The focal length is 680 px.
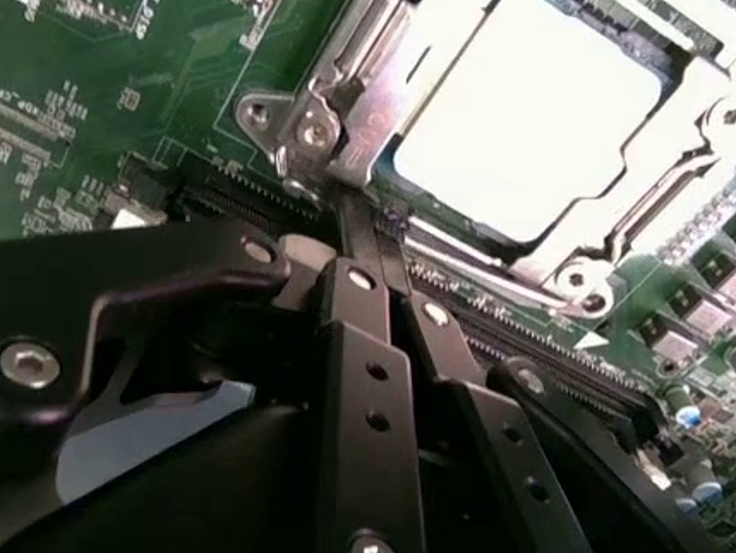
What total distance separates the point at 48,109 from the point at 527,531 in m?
0.128

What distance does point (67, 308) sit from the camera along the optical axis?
0.077 m

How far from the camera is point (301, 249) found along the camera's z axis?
0.127m

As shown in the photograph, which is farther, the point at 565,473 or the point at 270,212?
the point at 270,212

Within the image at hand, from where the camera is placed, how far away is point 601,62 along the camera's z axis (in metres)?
0.133

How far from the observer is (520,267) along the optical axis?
161 mm

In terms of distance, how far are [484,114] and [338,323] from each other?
0.062 meters

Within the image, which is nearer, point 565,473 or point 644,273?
point 565,473

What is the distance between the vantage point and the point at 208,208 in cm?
15.1

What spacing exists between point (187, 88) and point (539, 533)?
4.34 inches

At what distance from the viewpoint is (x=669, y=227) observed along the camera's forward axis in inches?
6.34

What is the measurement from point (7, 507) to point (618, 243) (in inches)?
5.38

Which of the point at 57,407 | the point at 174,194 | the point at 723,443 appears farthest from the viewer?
the point at 723,443

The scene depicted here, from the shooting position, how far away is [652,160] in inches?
5.78

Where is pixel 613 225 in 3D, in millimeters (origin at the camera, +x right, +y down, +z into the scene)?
(55, -11, 158)

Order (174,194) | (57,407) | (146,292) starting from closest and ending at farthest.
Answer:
(57,407)
(146,292)
(174,194)

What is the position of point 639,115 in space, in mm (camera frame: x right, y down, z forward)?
(54, -32, 140)

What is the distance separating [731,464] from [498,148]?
13.1cm

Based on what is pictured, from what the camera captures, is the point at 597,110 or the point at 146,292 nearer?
the point at 146,292

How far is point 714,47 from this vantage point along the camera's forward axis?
0.141 meters

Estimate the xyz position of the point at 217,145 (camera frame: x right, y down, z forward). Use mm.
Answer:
(-34, -29, 149)

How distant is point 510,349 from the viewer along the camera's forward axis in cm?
17.6

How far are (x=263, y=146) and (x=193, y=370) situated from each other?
0.202ft
